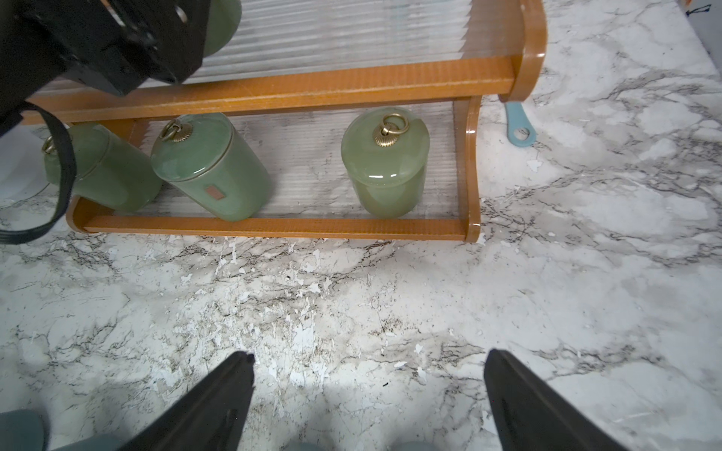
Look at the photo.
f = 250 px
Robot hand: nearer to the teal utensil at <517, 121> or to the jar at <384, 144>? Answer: jar
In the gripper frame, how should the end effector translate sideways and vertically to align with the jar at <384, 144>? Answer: right: 16 mm, up: 50 mm
